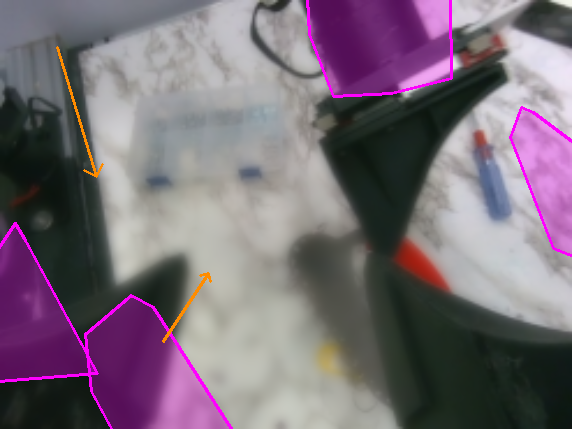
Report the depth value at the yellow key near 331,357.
14.7 inches
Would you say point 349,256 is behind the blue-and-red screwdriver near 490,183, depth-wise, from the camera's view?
no
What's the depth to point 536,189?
16.9 inches
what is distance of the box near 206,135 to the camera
17.6 inches
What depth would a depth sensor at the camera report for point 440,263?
15.9 inches
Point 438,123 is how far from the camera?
7.4 inches
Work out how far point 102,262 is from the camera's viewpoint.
17.5 inches
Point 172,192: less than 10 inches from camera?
no
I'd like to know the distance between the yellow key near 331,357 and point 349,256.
7.3 inches
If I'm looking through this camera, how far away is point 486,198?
16.7 inches
